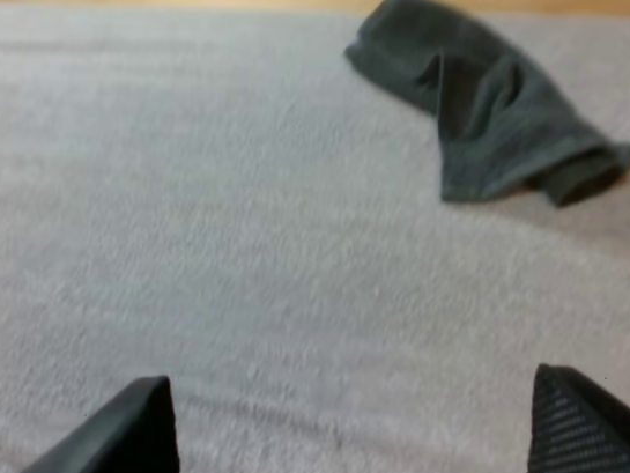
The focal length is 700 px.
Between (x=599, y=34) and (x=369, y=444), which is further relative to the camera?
(x=599, y=34)

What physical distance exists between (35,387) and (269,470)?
0.650 ft

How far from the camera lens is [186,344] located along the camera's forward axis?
1.681 feet

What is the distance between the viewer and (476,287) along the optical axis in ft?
1.599

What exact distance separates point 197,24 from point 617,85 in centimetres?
41.3

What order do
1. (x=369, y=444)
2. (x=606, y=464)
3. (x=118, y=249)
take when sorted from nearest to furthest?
(x=606, y=464) → (x=369, y=444) → (x=118, y=249)

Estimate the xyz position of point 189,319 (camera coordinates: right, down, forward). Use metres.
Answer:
(-0.094, 0.063, 0.527)

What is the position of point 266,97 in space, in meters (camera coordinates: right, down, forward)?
(-0.044, -0.126, 0.643)

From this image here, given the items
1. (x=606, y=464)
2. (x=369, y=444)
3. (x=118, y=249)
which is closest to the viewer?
(x=606, y=464)

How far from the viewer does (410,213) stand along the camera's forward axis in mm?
535

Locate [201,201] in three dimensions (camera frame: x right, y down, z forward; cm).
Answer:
(-9.8, -3.0, 60.9)

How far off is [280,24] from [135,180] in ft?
0.712

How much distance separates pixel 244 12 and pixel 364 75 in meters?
0.161

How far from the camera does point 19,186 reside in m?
0.674

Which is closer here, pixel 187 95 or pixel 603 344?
pixel 603 344

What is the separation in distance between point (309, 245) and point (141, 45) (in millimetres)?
326

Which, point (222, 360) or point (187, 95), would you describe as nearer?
point (222, 360)

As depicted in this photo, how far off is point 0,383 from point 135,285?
121 mm

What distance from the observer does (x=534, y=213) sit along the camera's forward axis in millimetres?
515

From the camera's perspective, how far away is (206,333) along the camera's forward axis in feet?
1.688

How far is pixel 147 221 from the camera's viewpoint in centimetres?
60.8

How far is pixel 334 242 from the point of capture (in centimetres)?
53.9

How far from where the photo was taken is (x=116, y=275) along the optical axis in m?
0.573
